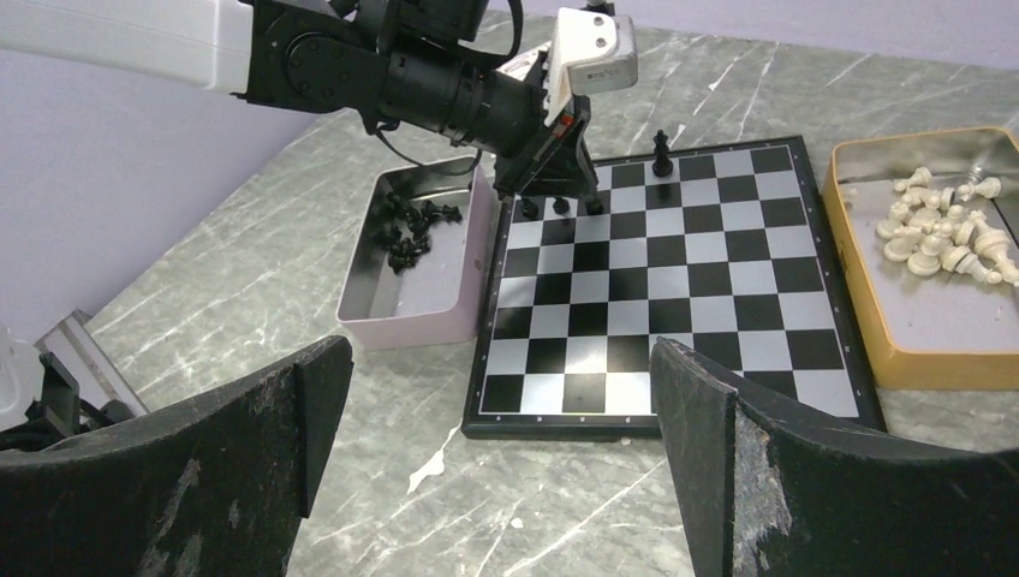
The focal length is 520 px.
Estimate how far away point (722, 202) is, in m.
0.45
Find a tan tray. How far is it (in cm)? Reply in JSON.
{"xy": [939, 321], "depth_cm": 36.0}
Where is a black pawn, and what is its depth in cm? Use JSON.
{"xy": [663, 162], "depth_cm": 48.1}
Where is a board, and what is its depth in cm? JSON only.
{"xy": [702, 265], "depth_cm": 42.0}
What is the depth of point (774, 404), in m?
0.09
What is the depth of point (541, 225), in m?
0.49
